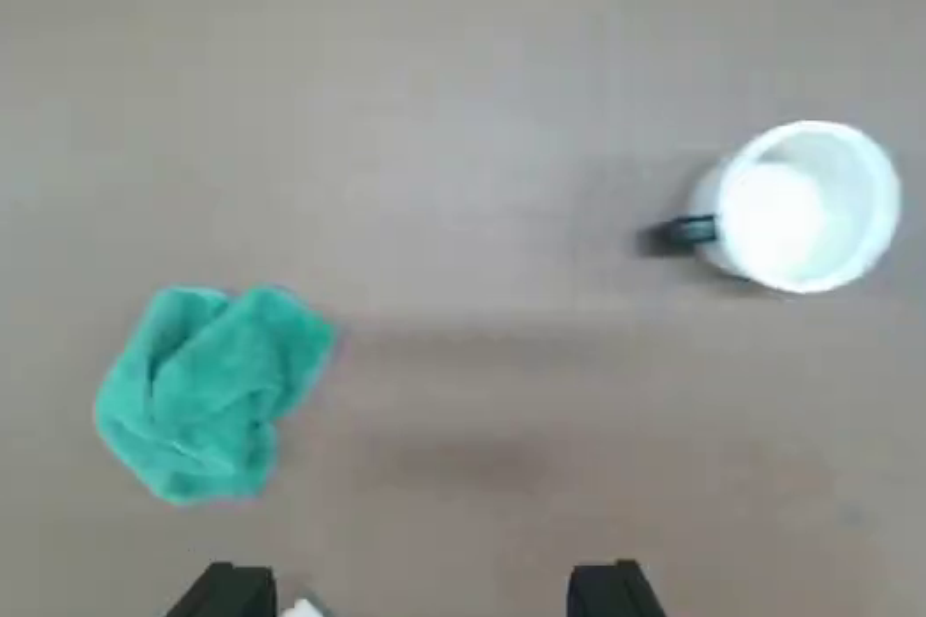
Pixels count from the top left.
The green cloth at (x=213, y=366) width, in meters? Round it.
Around 0.11 meters, I'd say.
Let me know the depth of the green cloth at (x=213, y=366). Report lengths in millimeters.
It's about 449 millimeters away.
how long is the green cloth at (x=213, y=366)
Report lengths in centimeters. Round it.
16 centimeters, roughly.
